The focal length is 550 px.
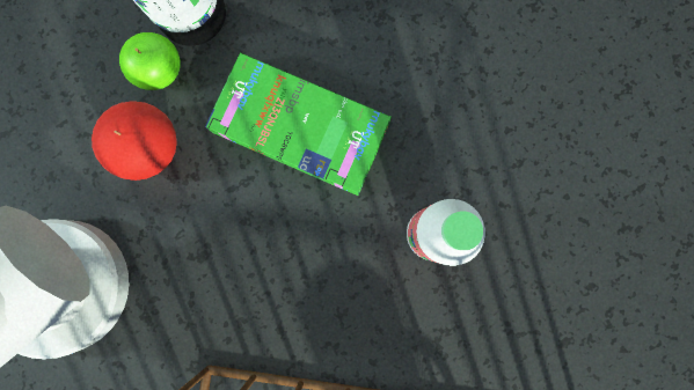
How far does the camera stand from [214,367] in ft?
1.885

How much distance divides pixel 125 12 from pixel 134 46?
8.8cm

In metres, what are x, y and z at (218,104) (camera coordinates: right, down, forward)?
(-0.132, -0.093, 0.570)

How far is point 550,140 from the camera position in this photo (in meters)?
0.596

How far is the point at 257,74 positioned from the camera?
1.875ft

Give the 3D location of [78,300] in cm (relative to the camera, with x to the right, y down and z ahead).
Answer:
(-22.2, 8.7, 46.8)

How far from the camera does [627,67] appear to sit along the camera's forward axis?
601 mm

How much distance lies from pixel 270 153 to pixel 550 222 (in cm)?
30.5

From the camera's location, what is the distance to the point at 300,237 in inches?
23.33

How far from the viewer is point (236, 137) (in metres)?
0.567

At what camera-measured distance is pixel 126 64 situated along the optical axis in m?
0.560

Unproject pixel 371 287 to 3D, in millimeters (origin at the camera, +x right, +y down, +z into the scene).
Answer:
(26, 97, 587)

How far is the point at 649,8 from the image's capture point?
1.989 feet

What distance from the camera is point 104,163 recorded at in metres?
0.543
